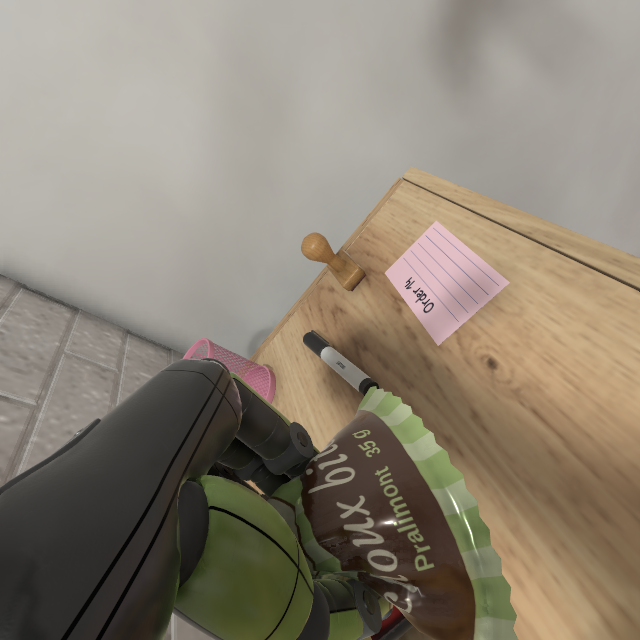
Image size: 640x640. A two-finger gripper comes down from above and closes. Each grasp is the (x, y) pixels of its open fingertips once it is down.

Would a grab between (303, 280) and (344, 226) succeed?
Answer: Yes

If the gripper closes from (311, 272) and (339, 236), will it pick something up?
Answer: Yes

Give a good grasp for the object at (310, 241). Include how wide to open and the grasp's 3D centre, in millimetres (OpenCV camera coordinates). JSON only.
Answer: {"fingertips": [[310, 271], [338, 235]], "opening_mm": 53, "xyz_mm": [5, -77, 460]}

